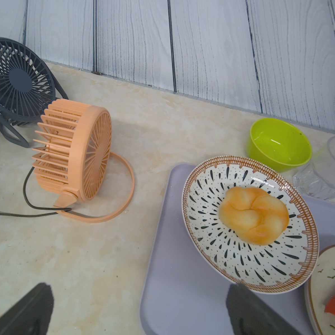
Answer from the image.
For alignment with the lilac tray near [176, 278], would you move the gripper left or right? To line up with the lilac tray near [176, 278], the gripper must shift right.
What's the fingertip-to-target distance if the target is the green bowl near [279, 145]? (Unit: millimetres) From the end effector fingertips to the green bowl near [279, 145] it is 429 millimetres.
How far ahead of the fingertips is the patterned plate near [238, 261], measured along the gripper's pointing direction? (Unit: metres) Along the gripper's pointing direction, the patterned plate near [238, 261] lies ahead of the fingertips by 0.132 metres.
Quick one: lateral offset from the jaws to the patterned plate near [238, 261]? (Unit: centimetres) Centering the tool tip on the patterned plate near [238, 261] calls for a sideways translation of 13.8 centimetres to the right.
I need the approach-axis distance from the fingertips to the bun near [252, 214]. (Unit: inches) The gripper's remaining advance to be level with the bun near [252, 214] is 6.4 inches.
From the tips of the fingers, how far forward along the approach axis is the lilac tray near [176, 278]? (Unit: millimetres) The lilac tray near [176, 278] lies ahead of the gripper tips, along the gripper axis, by 117 millimetres.
